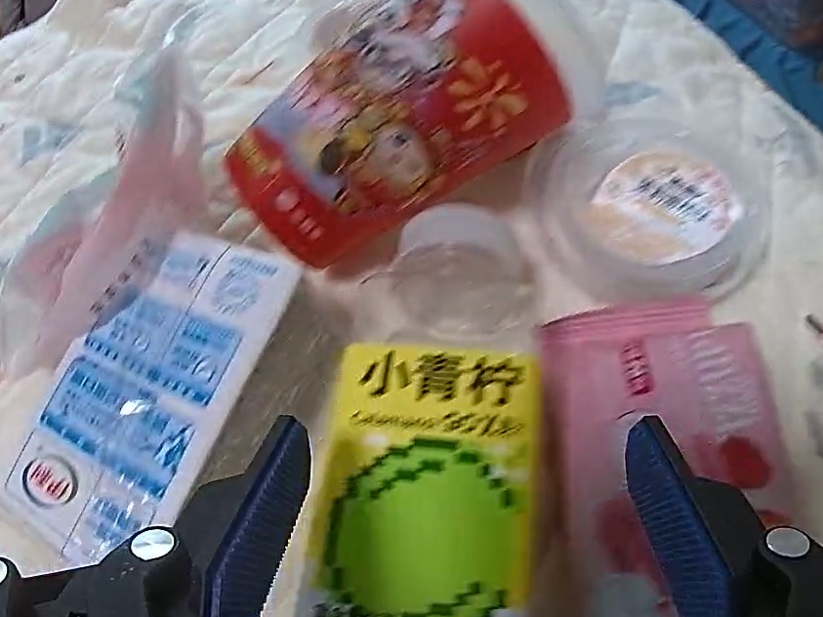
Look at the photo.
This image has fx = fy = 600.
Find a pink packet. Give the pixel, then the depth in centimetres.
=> (670, 380), 16 cm
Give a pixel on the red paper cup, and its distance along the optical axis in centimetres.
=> (405, 118), 17 cm
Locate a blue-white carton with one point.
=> (141, 390)
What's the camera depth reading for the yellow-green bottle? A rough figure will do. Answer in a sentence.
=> Along the camera's viewing axis, the yellow-green bottle is 12 cm out.
